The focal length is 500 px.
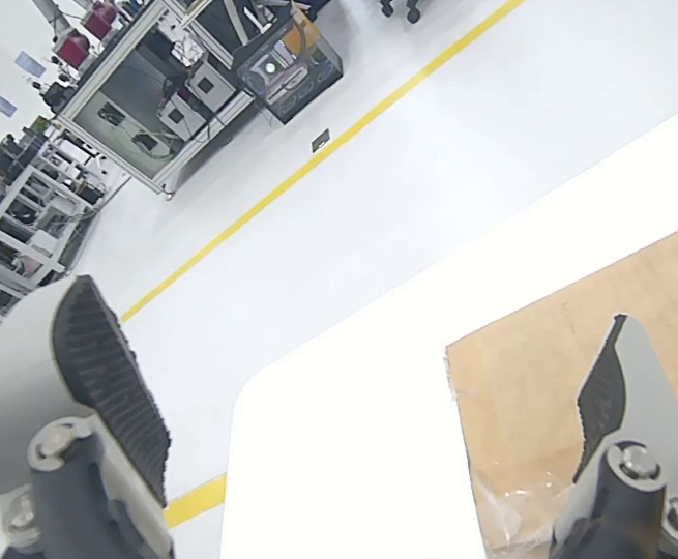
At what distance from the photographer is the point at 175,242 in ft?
10.060

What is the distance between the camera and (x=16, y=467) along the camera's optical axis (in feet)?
0.281

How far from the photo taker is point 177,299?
258.0 centimetres

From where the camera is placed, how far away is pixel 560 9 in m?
1.795

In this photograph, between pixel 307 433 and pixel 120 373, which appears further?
pixel 307 433

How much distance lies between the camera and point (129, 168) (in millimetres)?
3488

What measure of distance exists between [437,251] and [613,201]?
104.9 cm

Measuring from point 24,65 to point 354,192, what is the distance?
5459 millimetres

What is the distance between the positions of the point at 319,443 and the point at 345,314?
3.559ft

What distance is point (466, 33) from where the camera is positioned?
2.135 metres

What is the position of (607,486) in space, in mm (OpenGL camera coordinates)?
(44, -34, -77)

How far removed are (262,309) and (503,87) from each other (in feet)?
4.029

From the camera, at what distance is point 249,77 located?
9.275ft

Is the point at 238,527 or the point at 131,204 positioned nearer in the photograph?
the point at 238,527

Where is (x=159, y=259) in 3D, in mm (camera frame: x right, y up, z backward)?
(-1108, 124, -3100)

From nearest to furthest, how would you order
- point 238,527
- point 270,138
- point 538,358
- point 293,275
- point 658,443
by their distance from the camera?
1. point 658,443
2. point 538,358
3. point 238,527
4. point 293,275
5. point 270,138

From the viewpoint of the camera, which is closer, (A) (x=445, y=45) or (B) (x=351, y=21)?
(A) (x=445, y=45)

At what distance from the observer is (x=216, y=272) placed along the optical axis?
244.7 centimetres

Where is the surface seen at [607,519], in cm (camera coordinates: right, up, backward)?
(4.2, -3.7, -7.3)

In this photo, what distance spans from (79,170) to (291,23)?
3.631 meters

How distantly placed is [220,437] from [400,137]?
1.341 m

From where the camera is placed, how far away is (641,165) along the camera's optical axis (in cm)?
46.0

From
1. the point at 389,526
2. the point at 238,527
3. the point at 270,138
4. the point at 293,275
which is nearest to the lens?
the point at 389,526
